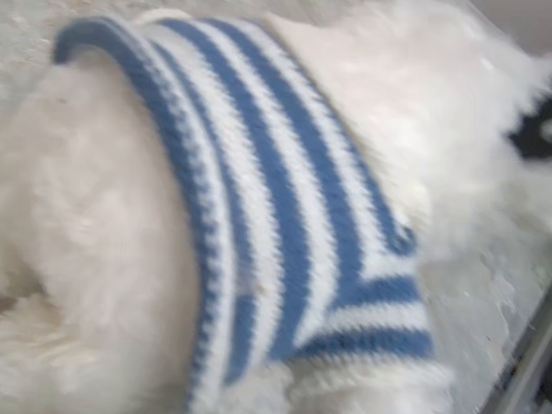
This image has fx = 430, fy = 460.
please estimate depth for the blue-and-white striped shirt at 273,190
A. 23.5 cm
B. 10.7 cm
B
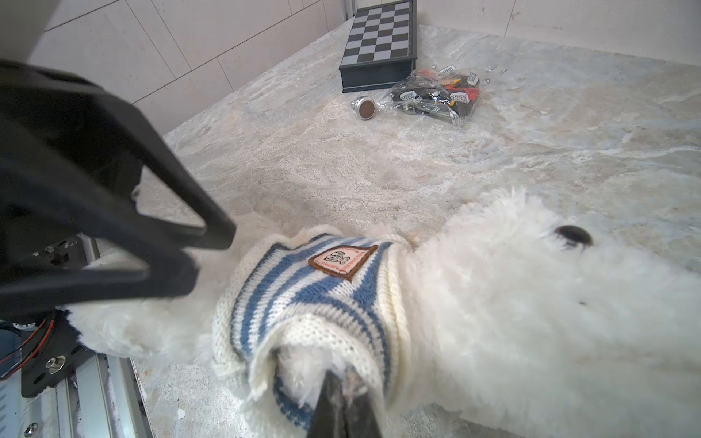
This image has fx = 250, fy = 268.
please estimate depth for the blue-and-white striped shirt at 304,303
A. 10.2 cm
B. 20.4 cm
A
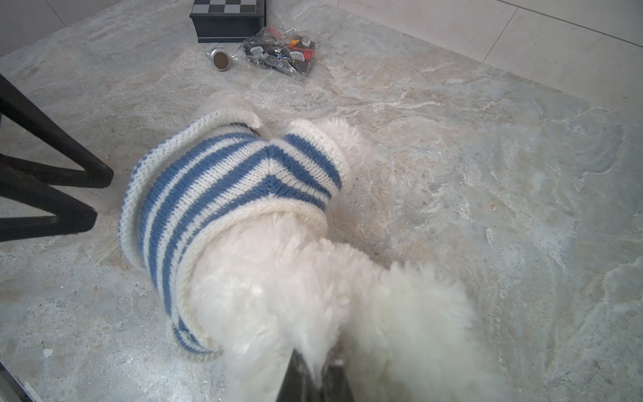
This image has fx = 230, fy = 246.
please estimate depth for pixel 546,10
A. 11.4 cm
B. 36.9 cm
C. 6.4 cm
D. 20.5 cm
B
